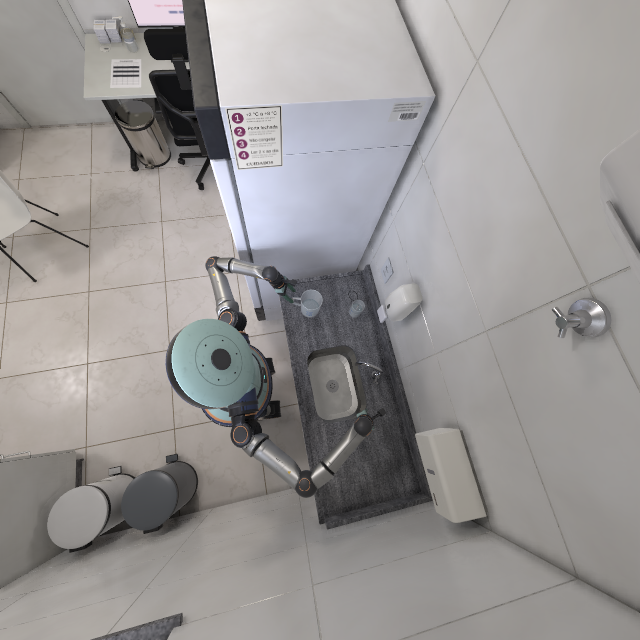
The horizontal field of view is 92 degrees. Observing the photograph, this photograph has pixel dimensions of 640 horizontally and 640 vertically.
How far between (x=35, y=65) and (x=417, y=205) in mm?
3436

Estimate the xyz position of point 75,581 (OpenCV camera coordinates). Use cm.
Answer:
(-104.9, 112.2, 131.1)

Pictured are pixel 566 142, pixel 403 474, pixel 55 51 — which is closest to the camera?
pixel 566 142

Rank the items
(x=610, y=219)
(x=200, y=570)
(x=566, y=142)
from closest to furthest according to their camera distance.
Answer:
(x=610, y=219) → (x=566, y=142) → (x=200, y=570)

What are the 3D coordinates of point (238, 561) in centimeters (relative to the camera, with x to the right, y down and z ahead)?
(-31.1, 92.1, 116.6)

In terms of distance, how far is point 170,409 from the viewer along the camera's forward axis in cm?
227.9

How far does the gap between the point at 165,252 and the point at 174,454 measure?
1651mm

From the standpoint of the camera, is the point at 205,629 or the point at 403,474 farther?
the point at 403,474

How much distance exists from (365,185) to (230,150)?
1.714ft

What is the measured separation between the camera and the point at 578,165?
0.552 metres

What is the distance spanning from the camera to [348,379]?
1.748 m

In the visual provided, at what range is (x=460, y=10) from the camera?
2.510 ft

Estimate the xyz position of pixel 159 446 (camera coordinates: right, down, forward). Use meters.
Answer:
(-1.153, 0.909, 2.196)

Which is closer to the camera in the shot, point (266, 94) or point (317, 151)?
point (266, 94)

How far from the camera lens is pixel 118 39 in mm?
2344

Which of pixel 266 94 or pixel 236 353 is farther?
pixel 236 353

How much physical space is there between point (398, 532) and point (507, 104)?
4.397 feet

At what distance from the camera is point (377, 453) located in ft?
4.876

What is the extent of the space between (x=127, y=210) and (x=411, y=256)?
270.2cm

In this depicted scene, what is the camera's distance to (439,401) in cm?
118.6

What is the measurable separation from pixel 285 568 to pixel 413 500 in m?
0.626

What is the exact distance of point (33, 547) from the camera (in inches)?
63.46

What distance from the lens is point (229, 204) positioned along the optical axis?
3.758 feet
